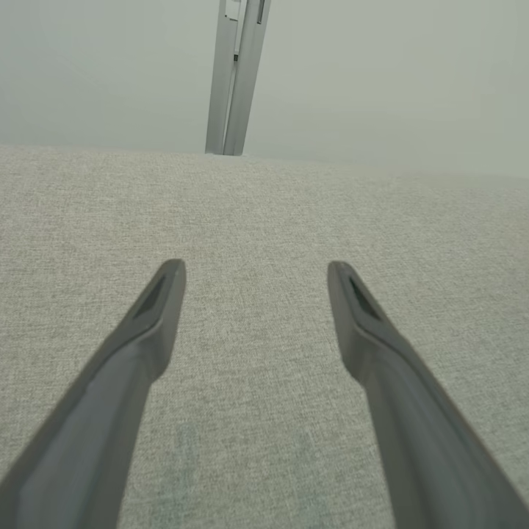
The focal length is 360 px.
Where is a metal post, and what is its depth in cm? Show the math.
Location: (236, 73)
Edges: (213, 72), (256, 79)
Apparent size = sqrt((256 - 213)**2 + (79 - 72)**2) = 44 px
Actual size ~ 7.6 cm
Depth = focal length * actual size / apparent size = 360 * 7.6 / 44 = 62.2 cm
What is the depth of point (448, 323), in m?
0.222
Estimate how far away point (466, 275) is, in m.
0.266
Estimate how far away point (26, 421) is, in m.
0.139
